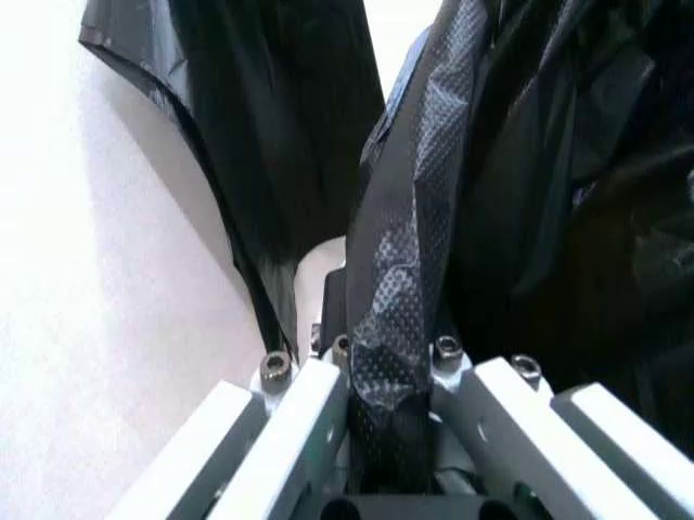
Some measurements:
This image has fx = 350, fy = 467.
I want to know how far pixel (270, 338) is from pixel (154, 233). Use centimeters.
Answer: approx. 14.9 cm
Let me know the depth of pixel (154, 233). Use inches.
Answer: approx. 14.3 in
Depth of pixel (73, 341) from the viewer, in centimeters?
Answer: approx. 33.0 cm
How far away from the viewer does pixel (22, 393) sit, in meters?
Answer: approx. 0.311 m
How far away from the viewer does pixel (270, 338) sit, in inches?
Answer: approx. 13.6 in
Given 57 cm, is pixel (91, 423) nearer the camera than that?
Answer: yes
